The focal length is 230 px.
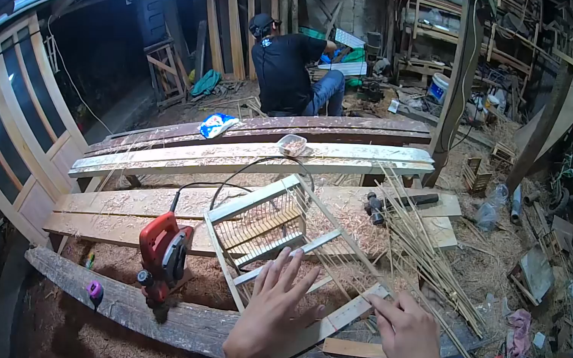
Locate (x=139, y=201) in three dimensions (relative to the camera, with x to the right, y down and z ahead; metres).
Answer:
(-0.579, 0.078, 0.781)

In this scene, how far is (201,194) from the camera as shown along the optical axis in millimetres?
780

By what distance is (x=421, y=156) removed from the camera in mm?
830

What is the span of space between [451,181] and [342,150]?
1226 mm

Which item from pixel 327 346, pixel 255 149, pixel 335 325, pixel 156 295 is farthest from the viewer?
pixel 255 149

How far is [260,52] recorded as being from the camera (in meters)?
1.370

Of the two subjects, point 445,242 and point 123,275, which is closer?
point 445,242

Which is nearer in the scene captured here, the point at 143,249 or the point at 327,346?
the point at 327,346

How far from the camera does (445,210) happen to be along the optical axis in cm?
66.2

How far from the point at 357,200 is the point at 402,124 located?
517 millimetres

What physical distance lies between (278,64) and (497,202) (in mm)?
1767

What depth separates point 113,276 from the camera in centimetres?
100.6

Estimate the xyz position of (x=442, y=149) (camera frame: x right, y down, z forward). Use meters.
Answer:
(0.846, -0.175, 1.058)

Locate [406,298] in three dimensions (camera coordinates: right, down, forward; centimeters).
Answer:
(16.2, 16.0, 25.4)

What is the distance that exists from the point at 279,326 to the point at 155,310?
1.483ft

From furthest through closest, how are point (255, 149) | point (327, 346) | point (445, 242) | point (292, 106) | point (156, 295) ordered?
point (292, 106), point (255, 149), point (445, 242), point (156, 295), point (327, 346)

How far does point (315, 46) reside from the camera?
1.373 meters

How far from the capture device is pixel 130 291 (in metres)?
0.520

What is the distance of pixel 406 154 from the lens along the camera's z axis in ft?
2.784

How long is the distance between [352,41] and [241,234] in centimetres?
292.9

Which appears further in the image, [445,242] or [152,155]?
[152,155]

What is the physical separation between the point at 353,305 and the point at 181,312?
0.446 metres

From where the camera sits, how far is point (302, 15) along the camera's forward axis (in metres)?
2.807
